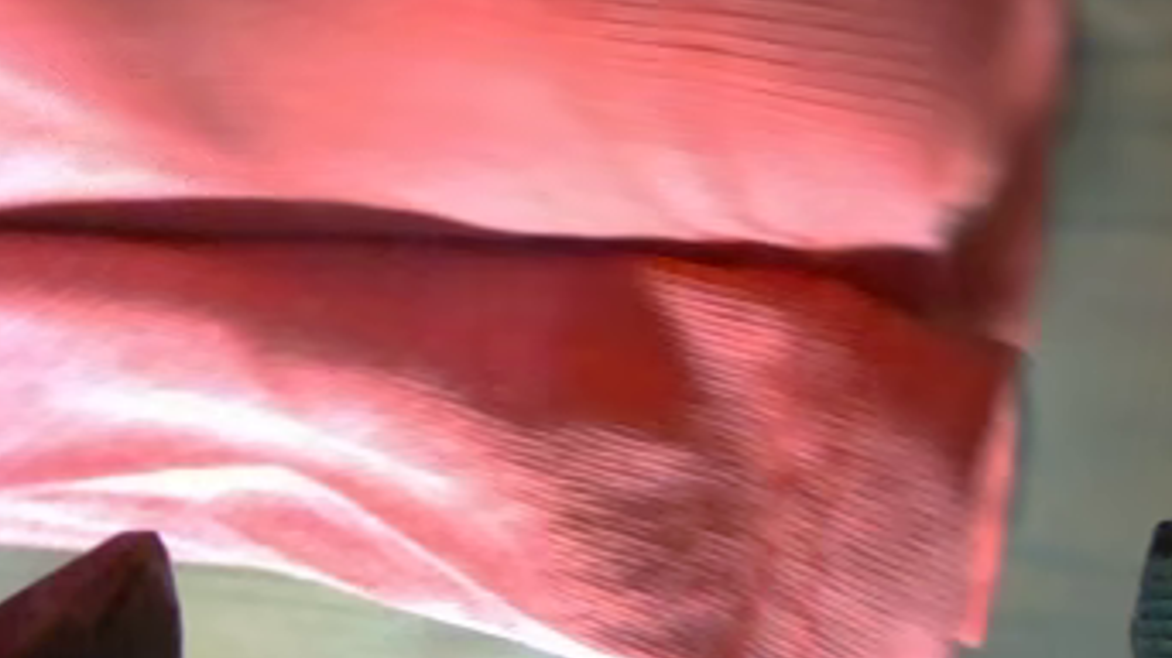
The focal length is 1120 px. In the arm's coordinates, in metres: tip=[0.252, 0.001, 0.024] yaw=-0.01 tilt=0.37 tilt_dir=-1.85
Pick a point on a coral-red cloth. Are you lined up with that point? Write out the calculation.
Coral-red cloth: at (471, 399)
Spot straight below the gripper: (646, 610)
Gap right in the image ≈ -0.017 m
Gap up in the image ≈ 0.009 m
Image right, in the arm's axes = (cos(yaw), sin(yaw)) = (cos(-0.01), sin(-0.01)) = (1.000, -0.010)
Image up, in the arm's axes = (-sin(yaw), cos(yaw)) = (0.010, 1.000)
Move = gap right × image right + gap up × image up = -0.017 × (1.000, -0.010) + 0.009 × (0.010, 1.000) = (-0.017, 0.009) m
New position = tip + move = (0.252, 0.001) + (-0.017, 0.009) = (0.235, 0.010) m
Length of the move = √((-0.017)² + 0.009²) = 0.019 m
Lined up (within 0.02 m)? 0.019 < 0.02, so yes
